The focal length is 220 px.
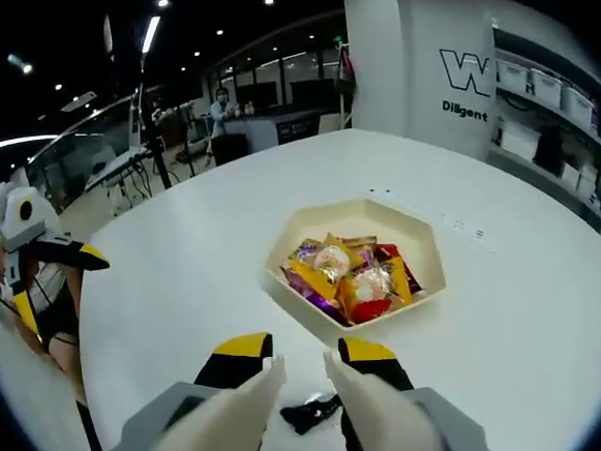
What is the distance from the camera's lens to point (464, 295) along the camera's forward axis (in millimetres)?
200

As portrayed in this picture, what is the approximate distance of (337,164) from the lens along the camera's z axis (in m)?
0.570

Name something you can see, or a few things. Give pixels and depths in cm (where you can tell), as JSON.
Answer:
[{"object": "cream hexagonal tray", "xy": [413, 228], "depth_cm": 28.0}, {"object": "distant person", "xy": [224, 109]}]

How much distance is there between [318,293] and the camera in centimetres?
19.0

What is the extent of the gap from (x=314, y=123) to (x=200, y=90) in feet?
4.722

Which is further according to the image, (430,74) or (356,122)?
(356,122)

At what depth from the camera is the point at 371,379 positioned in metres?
0.061

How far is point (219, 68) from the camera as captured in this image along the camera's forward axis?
4.235m

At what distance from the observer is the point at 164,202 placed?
497mm

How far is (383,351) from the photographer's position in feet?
0.272

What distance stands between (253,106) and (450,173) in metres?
2.629

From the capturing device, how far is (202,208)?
0.435 meters

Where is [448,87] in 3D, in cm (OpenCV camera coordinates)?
(156.1, -150.2, 157.5)

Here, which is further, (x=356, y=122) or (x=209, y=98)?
(x=209, y=98)

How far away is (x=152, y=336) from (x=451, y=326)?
338mm

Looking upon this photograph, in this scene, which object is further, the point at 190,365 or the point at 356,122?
the point at 356,122

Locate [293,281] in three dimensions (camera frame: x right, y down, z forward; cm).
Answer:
(-0.7, 5.7, 21.4)

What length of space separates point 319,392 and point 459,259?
0.255 meters
